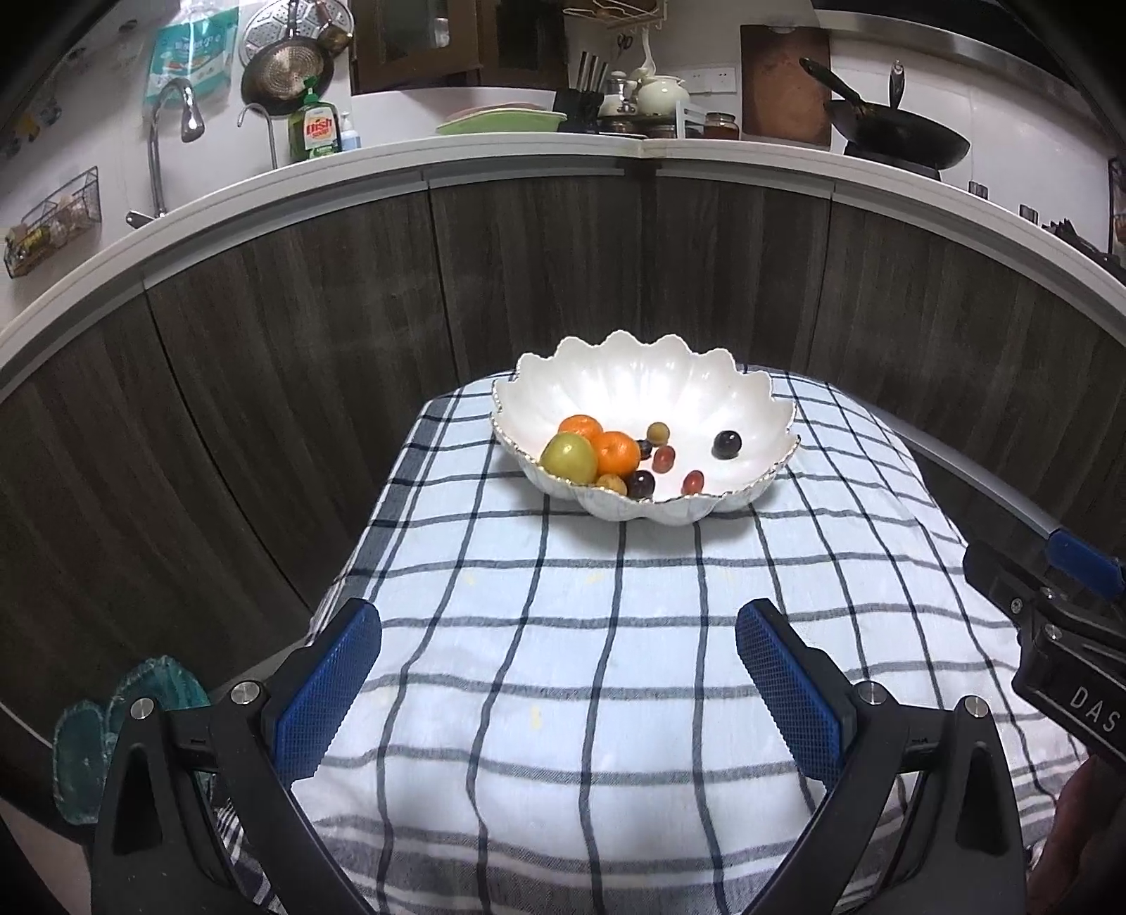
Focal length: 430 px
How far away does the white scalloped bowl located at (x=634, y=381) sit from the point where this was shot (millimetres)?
480 millimetres.

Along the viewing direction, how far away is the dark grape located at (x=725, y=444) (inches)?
15.2 inches.

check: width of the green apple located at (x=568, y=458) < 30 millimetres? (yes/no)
No.

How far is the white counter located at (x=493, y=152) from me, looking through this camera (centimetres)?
48.0 centimetres.

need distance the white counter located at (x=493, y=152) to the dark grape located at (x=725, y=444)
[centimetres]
50.6 centimetres.

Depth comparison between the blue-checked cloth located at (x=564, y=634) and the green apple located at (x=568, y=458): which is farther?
The green apple.

